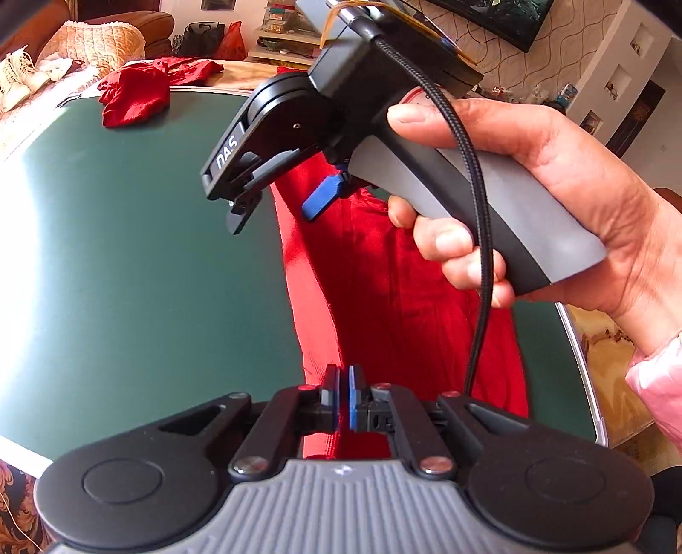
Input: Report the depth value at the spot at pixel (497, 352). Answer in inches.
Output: 11.5
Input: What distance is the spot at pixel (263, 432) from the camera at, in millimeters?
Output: 70
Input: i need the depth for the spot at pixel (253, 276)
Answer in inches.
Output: 10.4
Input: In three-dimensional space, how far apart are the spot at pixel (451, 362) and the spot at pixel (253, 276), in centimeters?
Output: 18.9
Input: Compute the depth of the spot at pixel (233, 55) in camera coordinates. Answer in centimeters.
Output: 146.0
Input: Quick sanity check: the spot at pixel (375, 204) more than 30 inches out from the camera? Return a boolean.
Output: False
